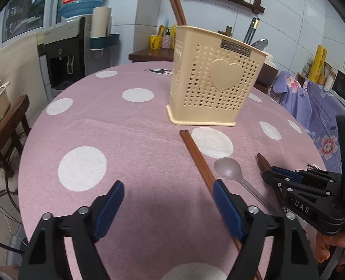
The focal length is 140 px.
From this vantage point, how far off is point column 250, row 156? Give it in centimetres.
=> 21 centimetres
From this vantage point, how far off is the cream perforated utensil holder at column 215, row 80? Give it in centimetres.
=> 19 centimetres
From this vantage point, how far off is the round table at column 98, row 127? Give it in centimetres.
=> 20 centimetres
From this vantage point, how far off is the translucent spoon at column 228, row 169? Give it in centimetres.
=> 18 centimetres
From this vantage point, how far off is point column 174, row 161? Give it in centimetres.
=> 18 centimetres
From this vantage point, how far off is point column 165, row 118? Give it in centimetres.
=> 25 centimetres
